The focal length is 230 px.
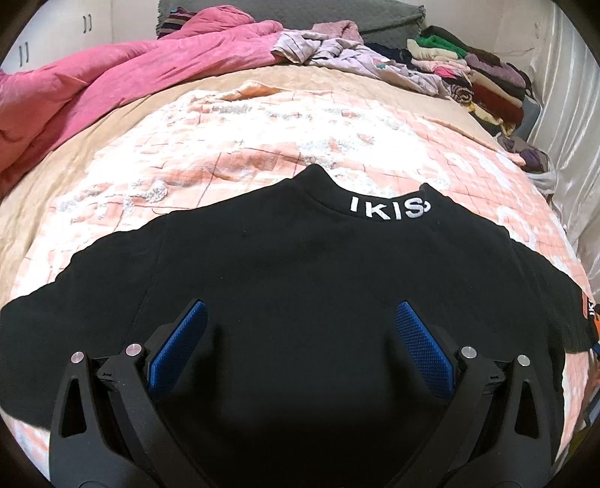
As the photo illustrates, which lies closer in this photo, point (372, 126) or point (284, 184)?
point (284, 184)

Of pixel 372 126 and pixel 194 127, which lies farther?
pixel 372 126

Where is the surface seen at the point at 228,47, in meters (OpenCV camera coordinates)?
(-0.233, -0.630, 0.538)

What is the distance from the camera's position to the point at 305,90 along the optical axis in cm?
41.8

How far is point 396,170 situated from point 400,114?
26.3cm

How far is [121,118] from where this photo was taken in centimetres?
35.9

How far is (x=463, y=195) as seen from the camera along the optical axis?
0.252 metres

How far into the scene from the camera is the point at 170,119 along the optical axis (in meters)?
0.302

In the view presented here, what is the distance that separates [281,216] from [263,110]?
232 mm

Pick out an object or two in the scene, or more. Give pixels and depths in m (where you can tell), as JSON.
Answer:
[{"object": "peach blanket", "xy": [263, 143]}, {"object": "black sweatshirt", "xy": [300, 270], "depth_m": 0.150}]

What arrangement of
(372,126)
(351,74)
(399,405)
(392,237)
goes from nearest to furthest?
1. (399,405)
2. (392,237)
3. (372,126)
4. (351,74)

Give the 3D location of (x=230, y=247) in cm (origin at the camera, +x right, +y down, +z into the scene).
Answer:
(-4.7, 0.6, 15.3)

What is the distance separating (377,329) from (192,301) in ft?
0.357

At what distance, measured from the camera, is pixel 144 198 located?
182 mm

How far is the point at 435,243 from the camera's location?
17.8cm

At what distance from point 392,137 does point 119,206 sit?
374 mm

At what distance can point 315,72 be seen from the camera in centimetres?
59.1

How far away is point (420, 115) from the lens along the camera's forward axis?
456 mm
